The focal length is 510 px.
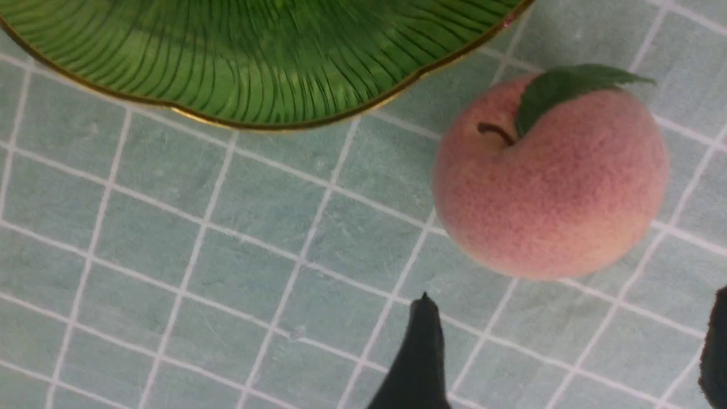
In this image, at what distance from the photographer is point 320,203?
23.7 centimetres

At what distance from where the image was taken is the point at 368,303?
0.815 ft

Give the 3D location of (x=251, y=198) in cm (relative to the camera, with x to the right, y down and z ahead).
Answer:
(-5.7, -0.7, 23.9)

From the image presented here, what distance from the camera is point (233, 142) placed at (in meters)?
0.233

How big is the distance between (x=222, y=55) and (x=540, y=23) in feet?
0.430

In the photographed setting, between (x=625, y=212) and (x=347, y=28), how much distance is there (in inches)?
5.06

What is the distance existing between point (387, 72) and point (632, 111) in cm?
8.8

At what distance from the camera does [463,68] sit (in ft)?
0.709

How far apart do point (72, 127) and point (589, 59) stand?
0.228 meters

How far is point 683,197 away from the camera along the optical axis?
0.730ft

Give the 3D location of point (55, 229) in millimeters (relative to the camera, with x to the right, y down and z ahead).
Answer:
(-154, 8, 251)

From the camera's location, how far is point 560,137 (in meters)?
0.166

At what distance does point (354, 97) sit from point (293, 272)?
9.3 cm

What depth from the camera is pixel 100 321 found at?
262 mm

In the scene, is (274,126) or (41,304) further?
(41,304)

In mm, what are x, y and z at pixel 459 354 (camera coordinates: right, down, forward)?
(42, 69, 251)

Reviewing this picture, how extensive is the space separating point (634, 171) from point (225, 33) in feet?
0.544

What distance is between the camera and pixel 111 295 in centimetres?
25.7

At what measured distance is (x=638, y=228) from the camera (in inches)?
6.61

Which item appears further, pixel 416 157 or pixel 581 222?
pixel 416 157
